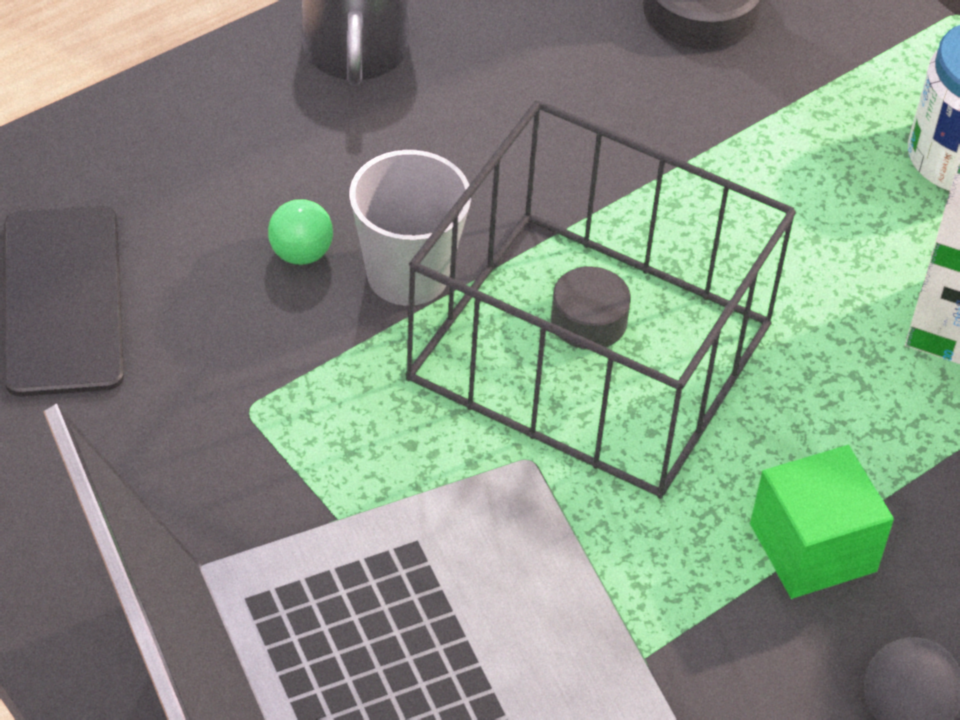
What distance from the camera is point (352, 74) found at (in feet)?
5.329

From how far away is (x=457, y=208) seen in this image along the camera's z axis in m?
1.451

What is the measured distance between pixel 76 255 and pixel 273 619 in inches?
12.55

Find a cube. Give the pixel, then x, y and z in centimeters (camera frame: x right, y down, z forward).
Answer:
[820, 521], at (20.1, 9.5, 138.2)

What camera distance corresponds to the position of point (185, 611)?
1.267 meters

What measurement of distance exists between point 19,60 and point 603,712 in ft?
5.909

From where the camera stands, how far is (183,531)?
4.688 feet

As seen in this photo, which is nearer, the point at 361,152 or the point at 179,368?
the point at 179,368

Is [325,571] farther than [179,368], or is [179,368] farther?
[179,368]

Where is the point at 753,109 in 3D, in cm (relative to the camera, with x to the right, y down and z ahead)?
(19.6, -17.9, 167.9)

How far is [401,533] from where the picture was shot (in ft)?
4.658

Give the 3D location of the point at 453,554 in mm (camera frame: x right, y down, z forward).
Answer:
(-16, 117, 1412)

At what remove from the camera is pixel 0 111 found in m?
2.871

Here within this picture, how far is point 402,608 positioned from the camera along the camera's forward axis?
138.5 centimetres

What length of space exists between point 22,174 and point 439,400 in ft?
1.125

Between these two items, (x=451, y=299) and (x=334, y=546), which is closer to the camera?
(x=334, y=546)

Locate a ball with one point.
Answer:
[300, 232]

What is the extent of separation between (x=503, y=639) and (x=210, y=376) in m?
0.274

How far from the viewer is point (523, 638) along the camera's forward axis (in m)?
1.377
